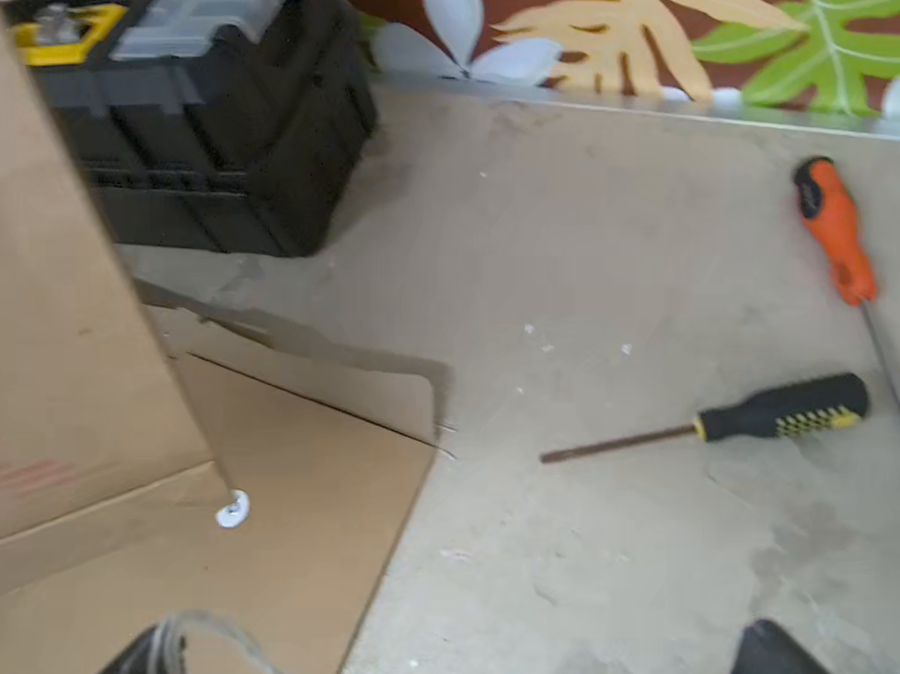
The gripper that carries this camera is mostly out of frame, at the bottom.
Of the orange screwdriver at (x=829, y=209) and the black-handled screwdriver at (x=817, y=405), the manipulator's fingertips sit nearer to the black-handled screwdriver.
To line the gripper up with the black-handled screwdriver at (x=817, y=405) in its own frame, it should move 20.5 cm to the right and 11.8 cm down.
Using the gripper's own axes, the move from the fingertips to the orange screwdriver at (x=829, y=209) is 25.1 cm to the right, 4.5 cm down and 34.3 cm forward.
